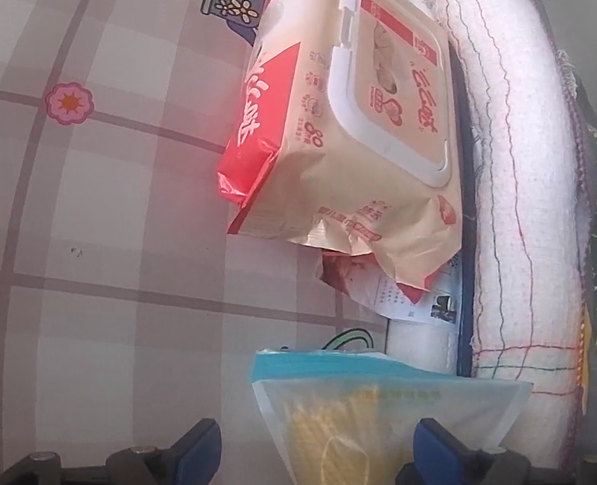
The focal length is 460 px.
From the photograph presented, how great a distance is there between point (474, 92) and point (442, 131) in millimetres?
63

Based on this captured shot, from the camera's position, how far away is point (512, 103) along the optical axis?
239mm

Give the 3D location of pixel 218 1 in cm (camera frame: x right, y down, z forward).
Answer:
(-4.5, -13.6, 23.1)

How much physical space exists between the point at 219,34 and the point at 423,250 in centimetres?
15.3

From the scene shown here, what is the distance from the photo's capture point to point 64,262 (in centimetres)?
15.4

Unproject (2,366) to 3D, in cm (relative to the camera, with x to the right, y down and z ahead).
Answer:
(-10.2, 3.8, 13.1)

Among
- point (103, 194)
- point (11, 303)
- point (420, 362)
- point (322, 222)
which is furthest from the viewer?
point (420, 362)

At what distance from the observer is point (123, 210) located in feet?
0.57

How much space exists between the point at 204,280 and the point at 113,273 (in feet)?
0.12

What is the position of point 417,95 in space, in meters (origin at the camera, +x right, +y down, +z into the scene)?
(0.057, -0.074, 0.215)

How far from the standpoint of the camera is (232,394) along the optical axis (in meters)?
0.18

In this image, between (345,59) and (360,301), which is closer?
(345,59)

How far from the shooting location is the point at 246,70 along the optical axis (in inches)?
9.04

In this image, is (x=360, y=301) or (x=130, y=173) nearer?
(x=130, y=173)

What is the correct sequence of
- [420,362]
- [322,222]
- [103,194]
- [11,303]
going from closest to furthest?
[11,303] < [103,194] < [322,222] < [420,362]

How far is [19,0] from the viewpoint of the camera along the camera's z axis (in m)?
0.16

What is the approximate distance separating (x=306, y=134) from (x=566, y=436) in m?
0.19

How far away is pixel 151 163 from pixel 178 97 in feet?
0.12

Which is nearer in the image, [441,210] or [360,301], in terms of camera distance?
[441,210]

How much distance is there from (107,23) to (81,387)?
0.16m

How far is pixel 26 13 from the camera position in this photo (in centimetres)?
16.5

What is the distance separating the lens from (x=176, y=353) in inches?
6.71

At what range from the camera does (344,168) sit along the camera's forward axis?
178 millimetres
